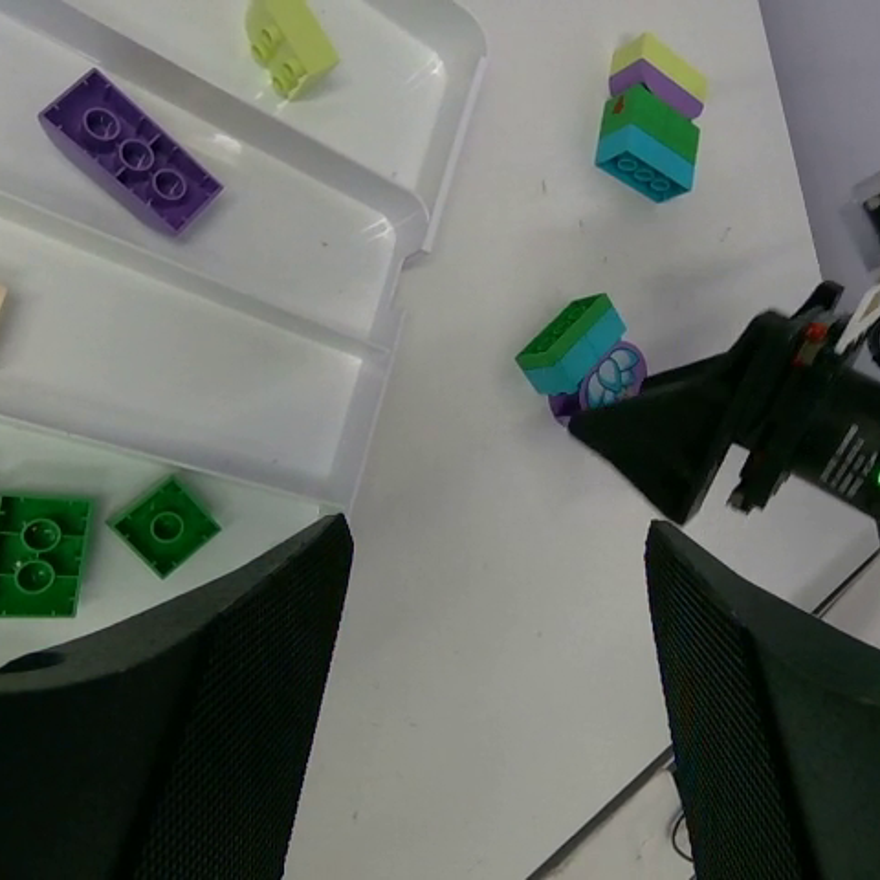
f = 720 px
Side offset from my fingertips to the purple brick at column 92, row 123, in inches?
left: 6.9 inches
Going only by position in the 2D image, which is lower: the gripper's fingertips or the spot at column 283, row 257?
the gripper's fingertips
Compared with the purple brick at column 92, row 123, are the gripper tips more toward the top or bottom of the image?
bottom
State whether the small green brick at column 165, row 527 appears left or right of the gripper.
left
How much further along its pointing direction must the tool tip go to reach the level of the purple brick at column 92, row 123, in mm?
207 millimeters
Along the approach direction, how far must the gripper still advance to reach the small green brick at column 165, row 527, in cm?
8.4 centimeters
